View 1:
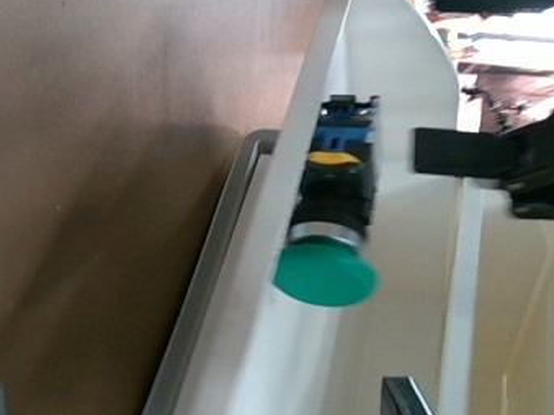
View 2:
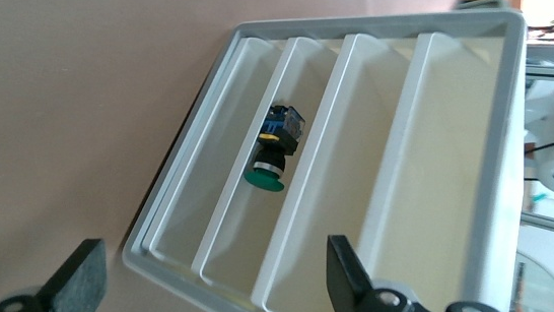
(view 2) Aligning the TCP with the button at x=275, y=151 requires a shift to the right.
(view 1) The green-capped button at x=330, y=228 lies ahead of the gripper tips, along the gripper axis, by 5.7 centimeters.
